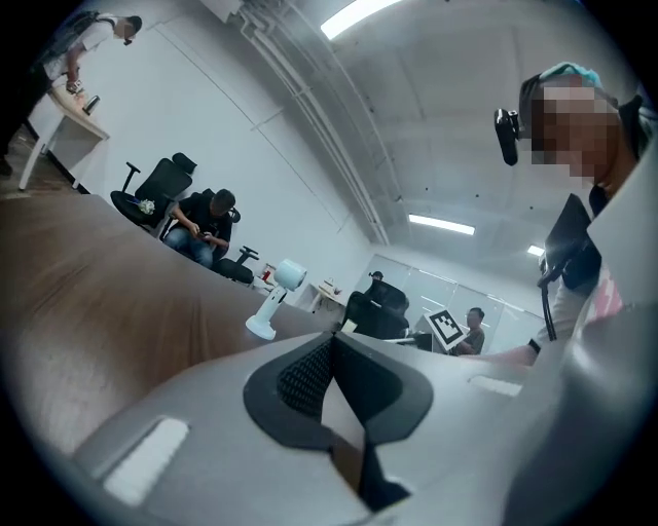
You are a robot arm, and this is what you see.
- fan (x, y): (x=290, y=274)
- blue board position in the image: not found
